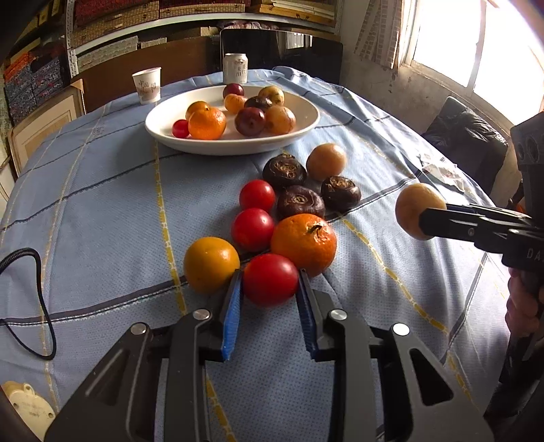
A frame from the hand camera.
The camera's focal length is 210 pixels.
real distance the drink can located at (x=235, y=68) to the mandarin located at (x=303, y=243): 508 millimetres
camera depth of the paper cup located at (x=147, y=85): 338 millimetres
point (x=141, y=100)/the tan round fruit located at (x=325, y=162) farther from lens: point (x=141, y=100)
